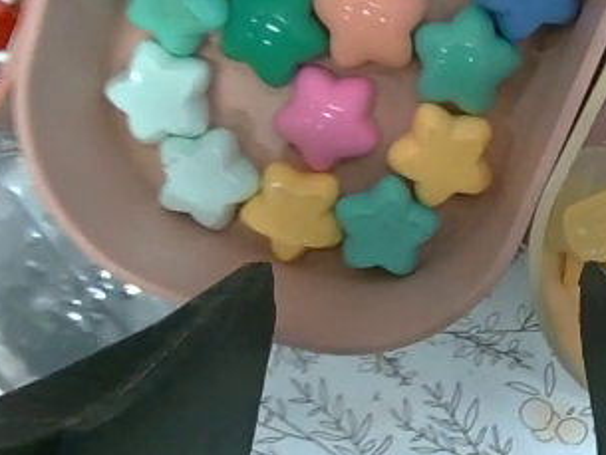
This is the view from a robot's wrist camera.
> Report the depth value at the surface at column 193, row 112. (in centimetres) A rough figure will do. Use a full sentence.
Judging by eye, the surface at column 193, row 112 is 18 cm from the camera.
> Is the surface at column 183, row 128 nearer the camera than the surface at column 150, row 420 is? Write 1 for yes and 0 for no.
0
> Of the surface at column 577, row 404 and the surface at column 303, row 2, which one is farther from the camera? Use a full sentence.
Given the surface at column 303, row 2 and the surface at column 577, row 404, the farther one from the lens is the surface at column 577, row 404.
